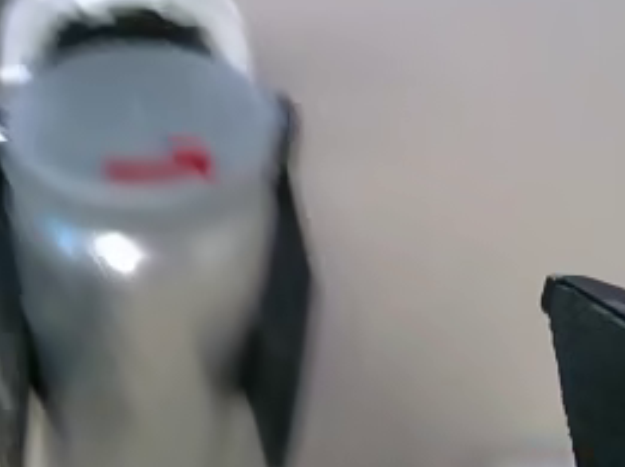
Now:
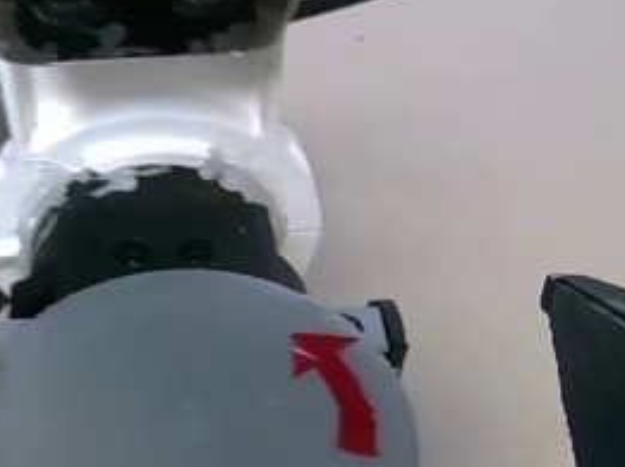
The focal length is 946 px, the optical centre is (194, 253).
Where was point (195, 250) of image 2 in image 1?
hidden
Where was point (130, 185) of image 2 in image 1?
[111, 22]
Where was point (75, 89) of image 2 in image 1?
out of view
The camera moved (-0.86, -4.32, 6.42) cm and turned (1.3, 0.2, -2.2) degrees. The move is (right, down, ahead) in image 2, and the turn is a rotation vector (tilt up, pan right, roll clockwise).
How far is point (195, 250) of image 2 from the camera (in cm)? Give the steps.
Same point in image 1: hidden, so can't triangulate
Estimated depth: about 15.8 cm
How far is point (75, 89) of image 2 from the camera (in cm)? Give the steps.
Same point in image 1: out of view, so can't triangulate
Estimated depth: about 17.4 cm
